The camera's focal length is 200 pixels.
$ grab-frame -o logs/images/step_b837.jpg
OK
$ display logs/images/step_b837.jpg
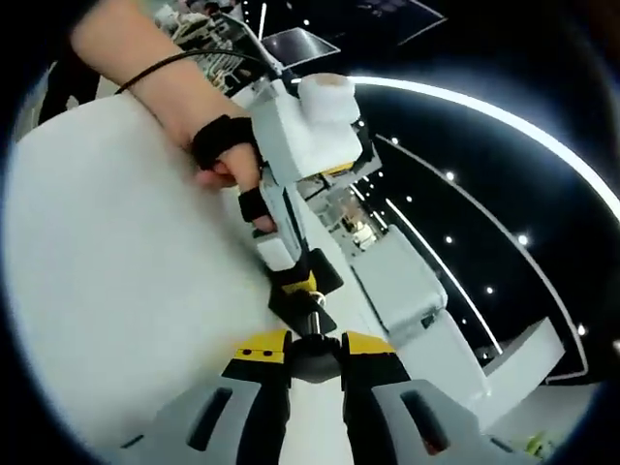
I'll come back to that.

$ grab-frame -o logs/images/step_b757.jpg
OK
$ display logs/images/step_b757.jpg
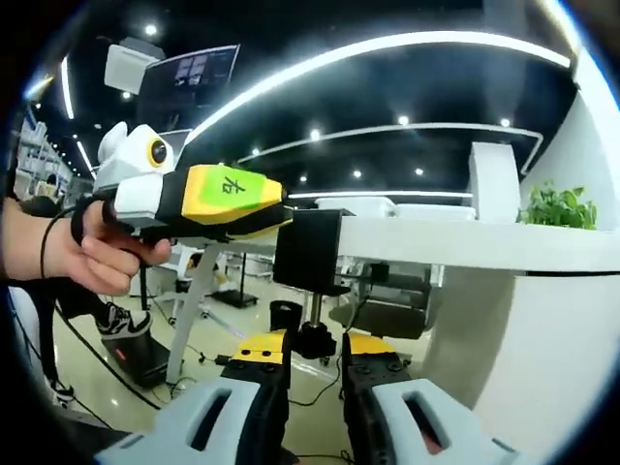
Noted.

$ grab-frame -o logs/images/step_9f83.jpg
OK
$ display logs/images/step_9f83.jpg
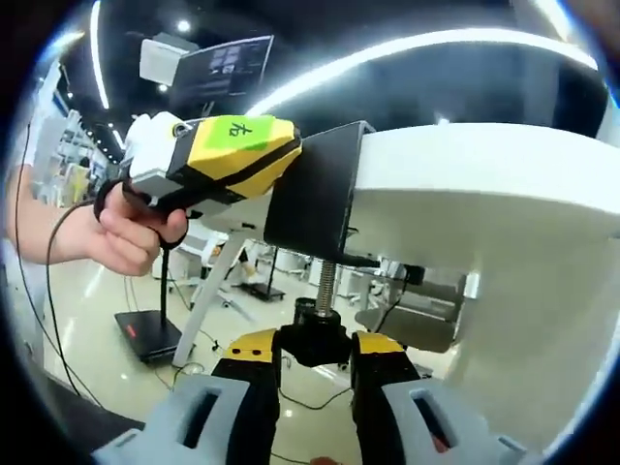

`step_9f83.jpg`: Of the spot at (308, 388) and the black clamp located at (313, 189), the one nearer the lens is the black clamp located at (313, 189).
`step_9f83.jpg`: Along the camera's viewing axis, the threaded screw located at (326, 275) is 3.9 inches out.
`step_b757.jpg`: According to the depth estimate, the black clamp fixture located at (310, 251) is 5.1 inches from the camera.
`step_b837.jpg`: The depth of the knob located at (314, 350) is 3.8 inches.
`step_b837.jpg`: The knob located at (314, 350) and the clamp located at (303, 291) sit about 2.8 inches from each other.
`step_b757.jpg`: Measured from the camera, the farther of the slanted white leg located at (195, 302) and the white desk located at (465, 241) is the slanted white leg.
